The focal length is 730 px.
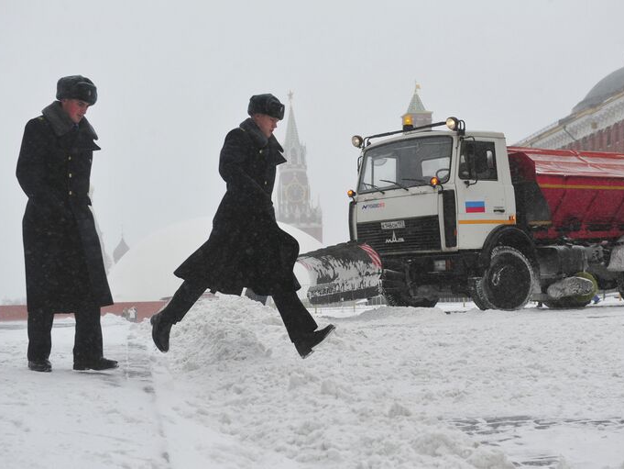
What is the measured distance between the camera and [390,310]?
1111cm

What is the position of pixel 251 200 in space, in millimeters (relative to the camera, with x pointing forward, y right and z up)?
(5126, -426, 239)

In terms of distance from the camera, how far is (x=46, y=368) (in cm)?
450

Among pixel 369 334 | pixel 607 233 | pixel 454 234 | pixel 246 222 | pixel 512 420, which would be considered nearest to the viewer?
pixel 512 420

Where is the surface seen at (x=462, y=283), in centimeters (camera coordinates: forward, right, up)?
(1120, 231, -75)

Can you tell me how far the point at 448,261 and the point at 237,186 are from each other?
21.2 feet

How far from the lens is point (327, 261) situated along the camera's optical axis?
11507mm

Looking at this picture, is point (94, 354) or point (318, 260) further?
point (318, 260)

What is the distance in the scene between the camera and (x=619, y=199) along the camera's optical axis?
13.3 meters

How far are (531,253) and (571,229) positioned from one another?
4.47 feet

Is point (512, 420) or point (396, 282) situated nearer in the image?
point (512, 420)

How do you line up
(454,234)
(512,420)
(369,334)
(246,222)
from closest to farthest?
1. (512,420)
2. (246,222)
3. (369,334)
4. (454,234)

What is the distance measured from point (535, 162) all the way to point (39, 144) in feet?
30.7

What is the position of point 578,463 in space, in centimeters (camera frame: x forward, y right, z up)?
(346, 127, -109)

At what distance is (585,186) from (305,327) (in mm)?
9111

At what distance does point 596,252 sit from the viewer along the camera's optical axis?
13.0 metres

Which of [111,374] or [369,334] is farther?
[369,334]

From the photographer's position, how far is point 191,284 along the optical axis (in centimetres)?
512

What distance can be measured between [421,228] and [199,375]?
21.5 feet

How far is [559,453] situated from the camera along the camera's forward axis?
3.63 m

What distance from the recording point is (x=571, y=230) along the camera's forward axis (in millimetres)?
12695

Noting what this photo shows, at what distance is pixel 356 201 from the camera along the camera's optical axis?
1216 cm

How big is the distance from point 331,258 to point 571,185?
4.41 metres
